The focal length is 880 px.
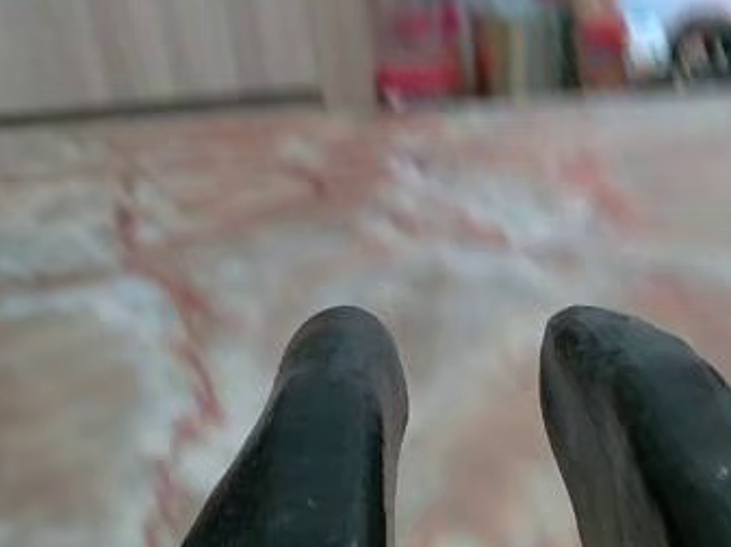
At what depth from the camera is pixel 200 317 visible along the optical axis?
0.47 metres

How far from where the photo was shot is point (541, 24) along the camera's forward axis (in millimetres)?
1100

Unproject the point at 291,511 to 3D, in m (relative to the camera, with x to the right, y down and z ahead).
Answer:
(-0.005, 0.017, 0.064)

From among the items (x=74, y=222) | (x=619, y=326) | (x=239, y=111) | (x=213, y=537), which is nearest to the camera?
(x=213, y=537)

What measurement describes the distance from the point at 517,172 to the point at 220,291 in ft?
0.80

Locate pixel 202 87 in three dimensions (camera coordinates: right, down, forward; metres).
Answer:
(-0.180, -0.203, 0.965)

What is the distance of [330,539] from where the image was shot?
6.2cm

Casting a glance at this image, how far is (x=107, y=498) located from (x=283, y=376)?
28.3 centimetres

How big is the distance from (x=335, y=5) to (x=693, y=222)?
571mm

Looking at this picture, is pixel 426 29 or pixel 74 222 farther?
pixel 426 29

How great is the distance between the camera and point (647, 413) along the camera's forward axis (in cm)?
7.2

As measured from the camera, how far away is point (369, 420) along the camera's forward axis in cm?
7.4

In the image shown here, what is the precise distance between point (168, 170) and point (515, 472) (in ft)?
1.61

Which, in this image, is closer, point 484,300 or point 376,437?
point 376,437

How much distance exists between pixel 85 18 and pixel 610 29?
71.5 centimetres

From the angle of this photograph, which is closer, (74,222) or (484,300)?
(484,300)

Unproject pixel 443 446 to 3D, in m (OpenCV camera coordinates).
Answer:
(0.031, 0.069, 0.345)

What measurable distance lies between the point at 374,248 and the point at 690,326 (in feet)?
0.64

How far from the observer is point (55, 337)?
46.9cm

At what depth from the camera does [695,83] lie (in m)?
1.27

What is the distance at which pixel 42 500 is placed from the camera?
34.4cm

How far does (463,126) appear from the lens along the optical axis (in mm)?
748

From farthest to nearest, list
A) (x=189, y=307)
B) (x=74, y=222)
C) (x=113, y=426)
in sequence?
1. (x=74, y=222)
2. (x=189, y=307)
3. (x=113, y=426)
